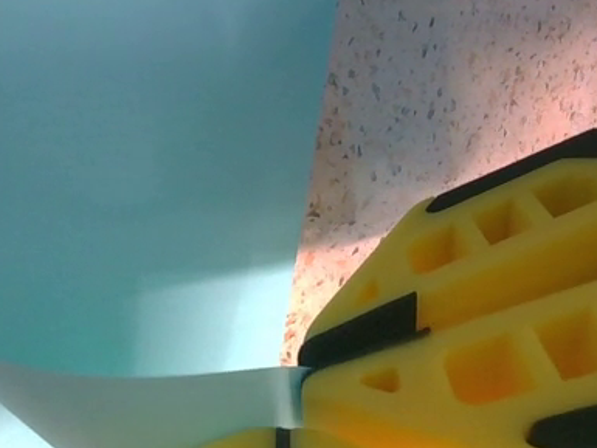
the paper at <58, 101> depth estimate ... 4 in
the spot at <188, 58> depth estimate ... 4 in
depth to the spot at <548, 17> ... 7 in
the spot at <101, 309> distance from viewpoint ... 4 in
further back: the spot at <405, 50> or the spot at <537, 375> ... The spot at <405, 50>
